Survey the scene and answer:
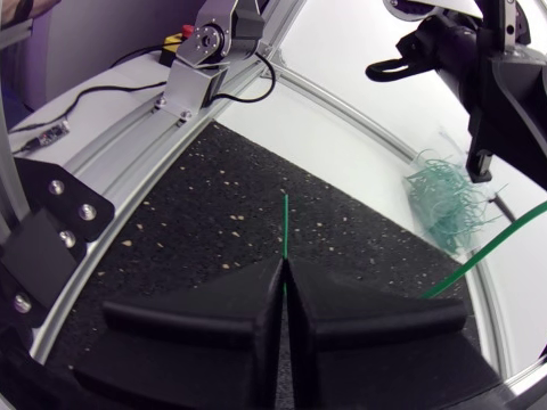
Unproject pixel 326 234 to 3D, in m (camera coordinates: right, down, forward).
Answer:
(0.066, 0.037, 0.320)

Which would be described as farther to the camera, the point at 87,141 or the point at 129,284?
the point at 87,141

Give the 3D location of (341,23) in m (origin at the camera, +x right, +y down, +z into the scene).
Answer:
(0.167, -0.462, 0.525)

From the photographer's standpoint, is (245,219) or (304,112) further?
(304,112)

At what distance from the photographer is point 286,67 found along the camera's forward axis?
62.3 centimetres

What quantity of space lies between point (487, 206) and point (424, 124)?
382mm

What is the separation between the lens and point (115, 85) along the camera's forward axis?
32.8 cm

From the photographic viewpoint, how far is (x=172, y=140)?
10.43 inches

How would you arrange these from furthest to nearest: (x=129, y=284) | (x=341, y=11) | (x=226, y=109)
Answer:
(x=341, y=11) > (x=226, y=109) > (x=129, y=284)

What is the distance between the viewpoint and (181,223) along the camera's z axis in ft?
0.77

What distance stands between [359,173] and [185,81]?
0.37m

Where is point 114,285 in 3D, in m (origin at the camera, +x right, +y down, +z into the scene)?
(-0.125, 0.064, 0.169)

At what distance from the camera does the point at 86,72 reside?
3.405 ft

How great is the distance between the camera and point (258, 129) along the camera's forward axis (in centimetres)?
42.5

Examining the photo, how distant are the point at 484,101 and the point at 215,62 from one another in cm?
27.1

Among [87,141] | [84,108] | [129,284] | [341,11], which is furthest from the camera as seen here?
[341,11]

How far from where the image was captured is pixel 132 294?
173 millimetres

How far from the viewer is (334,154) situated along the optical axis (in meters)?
0.50

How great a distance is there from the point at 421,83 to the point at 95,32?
1517 millimetres

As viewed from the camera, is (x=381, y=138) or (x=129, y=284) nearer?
(x=129, y=284)

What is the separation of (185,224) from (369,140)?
0.58 meters

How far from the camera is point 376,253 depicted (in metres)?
0.34

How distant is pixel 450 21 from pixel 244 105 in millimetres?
382
